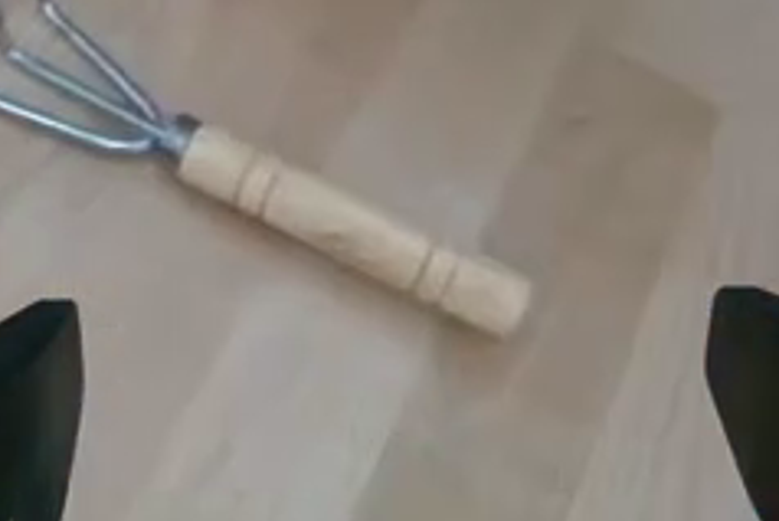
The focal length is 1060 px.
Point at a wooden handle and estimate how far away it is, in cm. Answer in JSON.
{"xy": [234, 172], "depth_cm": 26.7}
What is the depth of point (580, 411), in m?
0.268
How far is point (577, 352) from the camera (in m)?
0.274
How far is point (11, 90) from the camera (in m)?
0.277
